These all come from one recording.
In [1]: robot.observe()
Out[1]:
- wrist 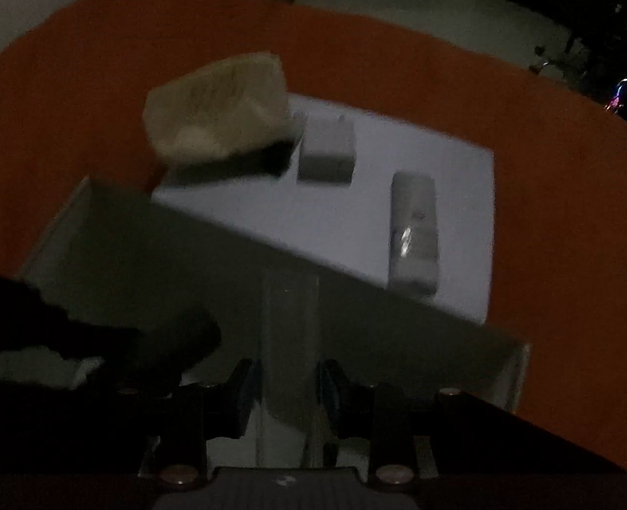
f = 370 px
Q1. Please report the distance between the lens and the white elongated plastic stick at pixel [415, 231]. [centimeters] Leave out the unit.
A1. 34

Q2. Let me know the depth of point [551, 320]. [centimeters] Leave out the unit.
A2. 35

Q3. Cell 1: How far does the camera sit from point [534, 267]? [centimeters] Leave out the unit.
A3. 38

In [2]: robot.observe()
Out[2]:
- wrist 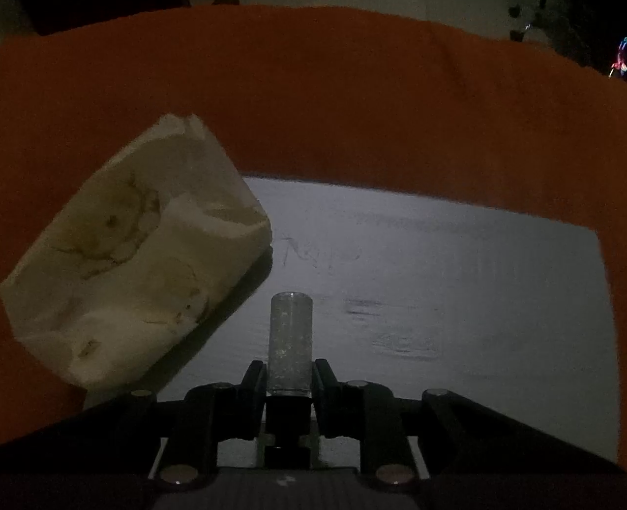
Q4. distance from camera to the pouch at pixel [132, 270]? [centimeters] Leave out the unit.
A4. 18

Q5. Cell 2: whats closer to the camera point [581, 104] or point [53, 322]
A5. point [53, 322]

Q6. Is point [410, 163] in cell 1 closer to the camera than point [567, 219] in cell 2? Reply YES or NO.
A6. NO.

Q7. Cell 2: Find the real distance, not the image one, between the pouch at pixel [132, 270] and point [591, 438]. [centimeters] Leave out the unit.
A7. 30

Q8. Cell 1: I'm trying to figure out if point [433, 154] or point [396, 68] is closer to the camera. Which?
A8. point [433, 154]

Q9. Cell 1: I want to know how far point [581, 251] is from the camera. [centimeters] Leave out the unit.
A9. 39

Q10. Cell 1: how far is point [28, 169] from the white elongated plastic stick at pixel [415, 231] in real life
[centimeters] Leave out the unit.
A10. 54

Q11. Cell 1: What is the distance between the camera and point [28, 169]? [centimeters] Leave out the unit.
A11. 42

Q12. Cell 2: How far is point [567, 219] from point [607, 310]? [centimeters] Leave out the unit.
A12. 10

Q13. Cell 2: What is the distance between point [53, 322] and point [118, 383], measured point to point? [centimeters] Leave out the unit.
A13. 5

